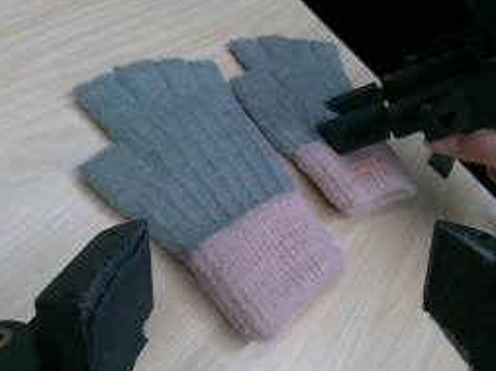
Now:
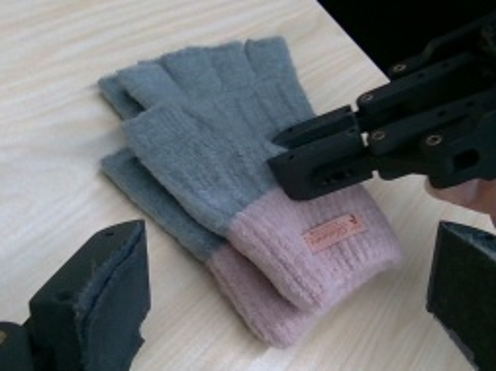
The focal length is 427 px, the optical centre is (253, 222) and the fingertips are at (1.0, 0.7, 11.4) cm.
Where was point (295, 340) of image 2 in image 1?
[275, 333]
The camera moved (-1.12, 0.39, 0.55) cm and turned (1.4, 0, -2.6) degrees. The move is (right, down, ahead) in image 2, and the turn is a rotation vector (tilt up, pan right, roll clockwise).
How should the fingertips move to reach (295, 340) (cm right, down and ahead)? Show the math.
Same point in image 1: (275, 333)
Lens distortion: small
With the camera's turn undone = (275, 333) rotated by (-1.4, 0, 2.6) degrees = (270, 345)
Parallax in x = 270 - 295 = -25 px
Pixels from centre = 270 - 253 = 17 px
Depth = (focal length * move right - pixels from centre * move ahead) / parallax = (427 * (-1.12) - 17 * 0.55) / (-25) = (-478.24 - 9.35) / (-25) = -487.59 / (-25) = 19.5 cm
Right of the camera = (x - centre x) * depth / focal length = (295 - 253) * 19.5 / 427 = 1.9 cm
Down from the camera = (y - centre y) * depth / focal length = (340 - 222) * 19.5 / 427 = 5.4 cm
Offset = (right, down, depth) - fingertips = (1.9, 5.4, 19.5) - (1.0, 0.7, 11.4) = (0.9, 4.7, 8.1) cm
Between the fingers? no
